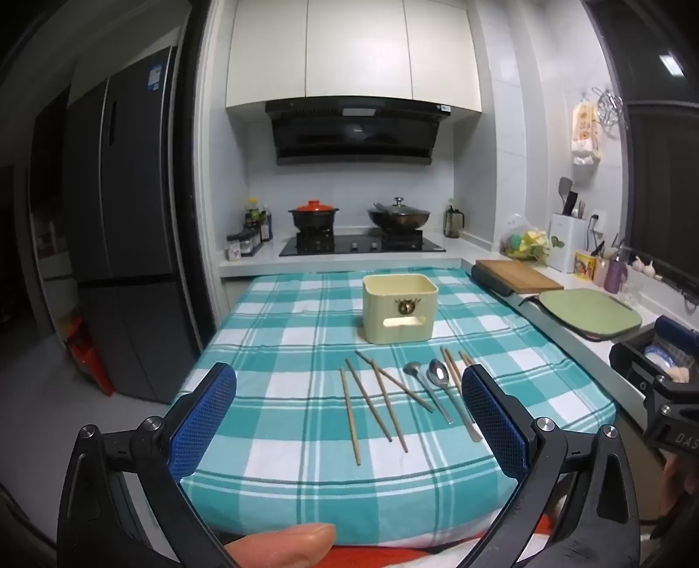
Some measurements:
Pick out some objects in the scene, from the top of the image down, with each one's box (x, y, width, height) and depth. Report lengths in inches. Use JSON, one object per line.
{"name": "black range hood", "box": [266, 97, 185, 68], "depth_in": 47.1}
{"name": "black pot", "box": [368, 197, 62, 34], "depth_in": 46.5}
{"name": "black pot", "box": [290, 208, 49, 24], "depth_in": 48.2}
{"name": "black gas stove", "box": [280, 230, 165, 26], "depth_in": 49.9}
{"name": "wooden cutting board", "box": [476, 260, 88, 34], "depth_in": 29.6}
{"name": "metal spoon", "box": [427, 359, 55, 82], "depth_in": 18.5}
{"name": "metal spoon", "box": [403, 361, 50, 63], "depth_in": 19.4}

